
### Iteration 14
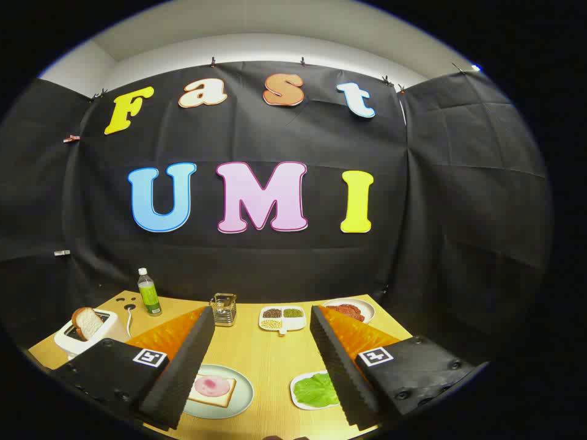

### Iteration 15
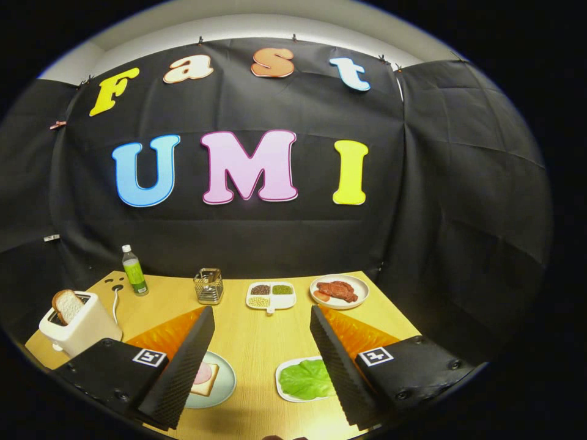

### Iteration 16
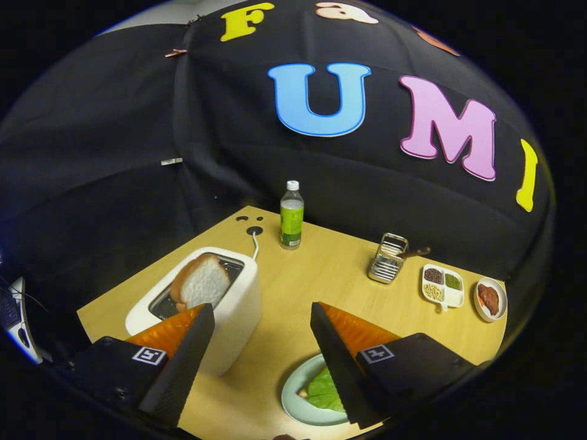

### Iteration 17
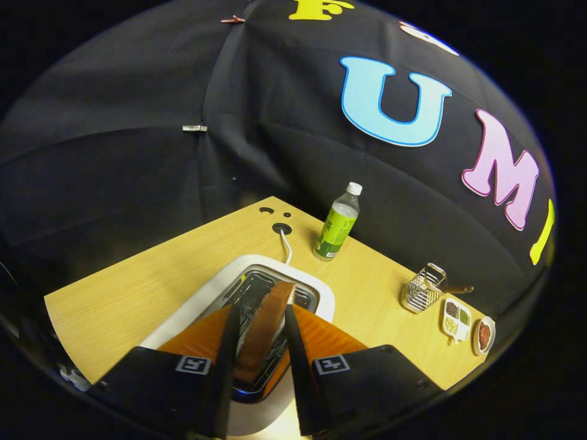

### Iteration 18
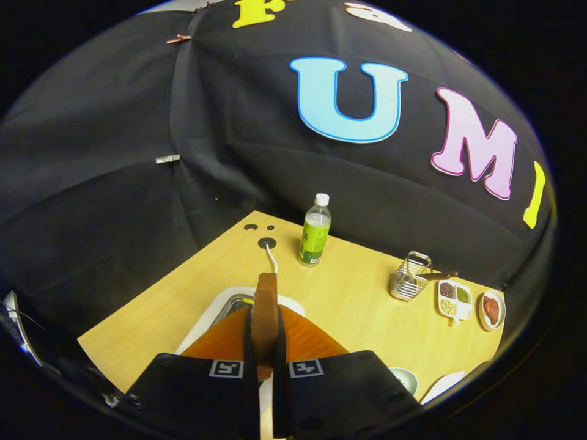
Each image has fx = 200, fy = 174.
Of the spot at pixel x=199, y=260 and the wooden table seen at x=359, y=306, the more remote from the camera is the spot at pixel x=199, y=260.
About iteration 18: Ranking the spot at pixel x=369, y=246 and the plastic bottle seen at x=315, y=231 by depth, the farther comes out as the spot at pixel x=369, y=246.
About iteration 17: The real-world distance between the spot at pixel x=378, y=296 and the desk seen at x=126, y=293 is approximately 21.1 inches.
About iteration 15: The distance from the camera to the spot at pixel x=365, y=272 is 37.1 inches.
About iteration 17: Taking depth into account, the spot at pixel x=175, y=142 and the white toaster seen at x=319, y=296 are 29.3 inches apart.
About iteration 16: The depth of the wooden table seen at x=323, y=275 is 19.4 inches.
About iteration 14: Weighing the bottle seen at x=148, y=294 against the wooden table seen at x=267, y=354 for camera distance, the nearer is the wooden table.
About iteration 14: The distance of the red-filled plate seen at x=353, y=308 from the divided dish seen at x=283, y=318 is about 10.2 inches.
